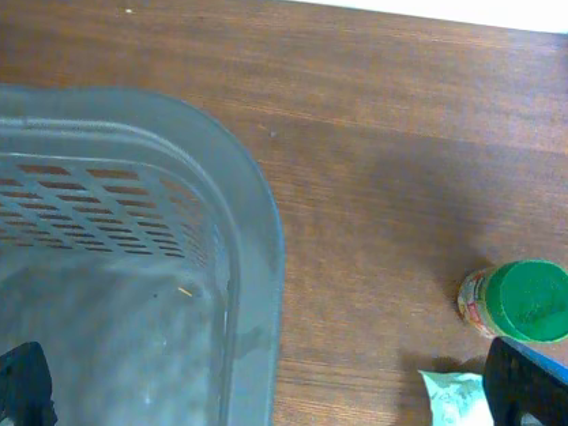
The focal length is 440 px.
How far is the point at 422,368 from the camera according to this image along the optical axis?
0.426 metres

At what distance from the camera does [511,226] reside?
1.519 feet

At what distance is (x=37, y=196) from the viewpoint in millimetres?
263

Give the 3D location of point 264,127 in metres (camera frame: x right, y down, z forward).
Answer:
(-0.021, -0.093, 0.481)

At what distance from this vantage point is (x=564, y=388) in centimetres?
7.3

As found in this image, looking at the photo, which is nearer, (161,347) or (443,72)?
(161,347)

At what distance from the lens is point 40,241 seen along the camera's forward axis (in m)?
0.388

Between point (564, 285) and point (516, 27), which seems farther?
point (516, 27)

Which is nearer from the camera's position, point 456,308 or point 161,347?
point 161,347

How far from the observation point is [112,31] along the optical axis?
1.647ft

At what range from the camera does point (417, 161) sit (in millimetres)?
477

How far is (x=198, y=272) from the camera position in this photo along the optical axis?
0.418 meters

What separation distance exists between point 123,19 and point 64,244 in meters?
0.278

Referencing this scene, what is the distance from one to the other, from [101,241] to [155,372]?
13.0 cm

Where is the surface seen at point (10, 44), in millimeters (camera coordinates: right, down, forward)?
(-315, -194, 493)

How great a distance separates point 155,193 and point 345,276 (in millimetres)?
259

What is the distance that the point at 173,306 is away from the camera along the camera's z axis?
415mm

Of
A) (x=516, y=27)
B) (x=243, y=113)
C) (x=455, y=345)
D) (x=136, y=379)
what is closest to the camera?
(x=136, y=379)

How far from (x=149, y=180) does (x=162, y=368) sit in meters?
0.252

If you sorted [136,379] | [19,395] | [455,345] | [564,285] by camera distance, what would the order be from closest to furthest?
[19,395]
[564,285]
[136,379]
[455,345]

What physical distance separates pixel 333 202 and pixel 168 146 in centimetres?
30.3

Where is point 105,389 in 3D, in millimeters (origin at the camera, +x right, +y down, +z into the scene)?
(-162, 160, 394)

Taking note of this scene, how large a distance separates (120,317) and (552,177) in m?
0.465
